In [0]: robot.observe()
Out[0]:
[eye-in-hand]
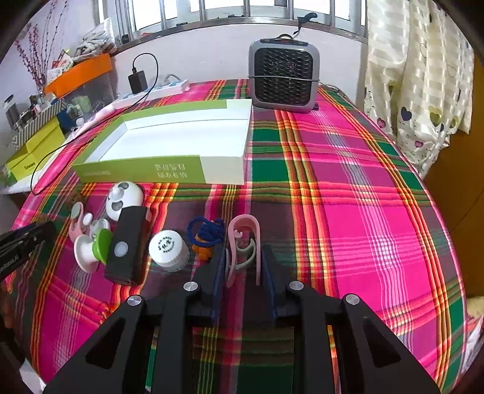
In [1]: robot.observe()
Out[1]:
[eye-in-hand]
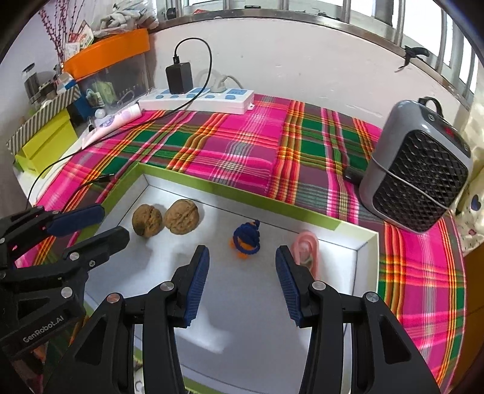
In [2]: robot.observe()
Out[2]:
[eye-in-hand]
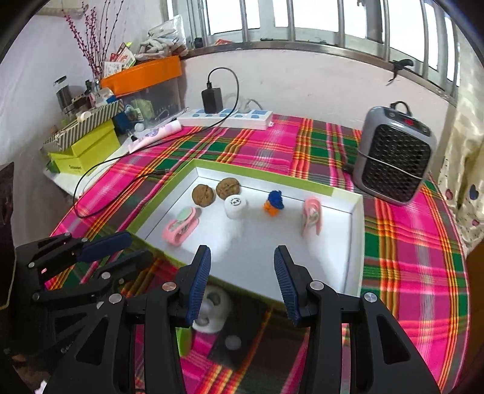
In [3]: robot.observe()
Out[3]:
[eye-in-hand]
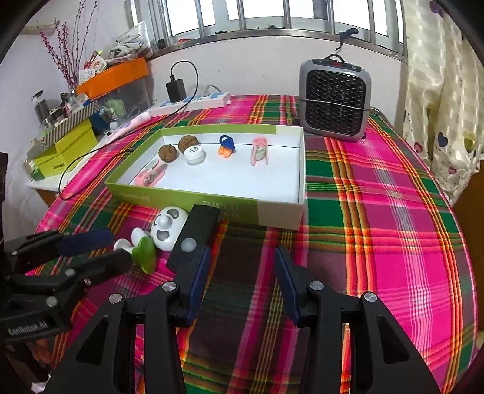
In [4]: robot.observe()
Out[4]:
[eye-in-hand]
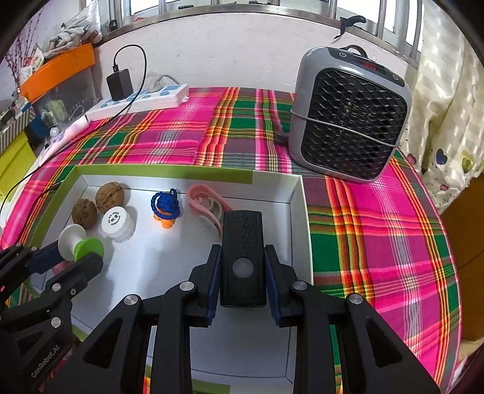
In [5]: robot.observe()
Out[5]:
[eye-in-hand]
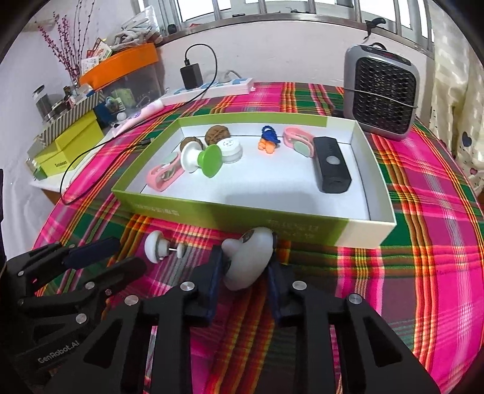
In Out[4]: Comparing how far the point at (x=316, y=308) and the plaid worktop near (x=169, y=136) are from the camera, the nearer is the point at (x=316, y=308).
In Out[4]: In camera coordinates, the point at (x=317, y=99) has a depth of 5.2 inches.
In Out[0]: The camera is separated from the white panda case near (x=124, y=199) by 6.0 inches.
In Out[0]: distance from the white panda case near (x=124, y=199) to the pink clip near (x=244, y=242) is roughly 4.8 inches
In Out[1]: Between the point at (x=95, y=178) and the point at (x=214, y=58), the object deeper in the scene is the point at (x=214, y=58).
